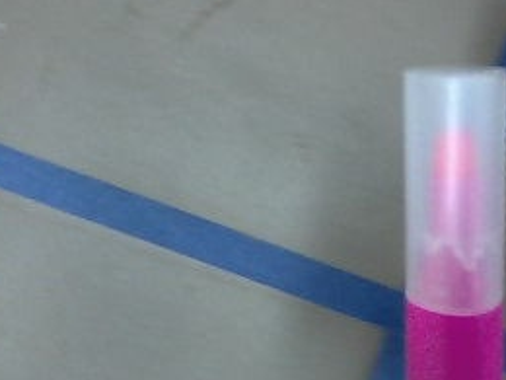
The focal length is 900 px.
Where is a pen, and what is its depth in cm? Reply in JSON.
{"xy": [452, 106], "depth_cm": 13.8}
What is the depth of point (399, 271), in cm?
21.4
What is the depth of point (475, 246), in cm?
14.0
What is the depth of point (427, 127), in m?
0.140
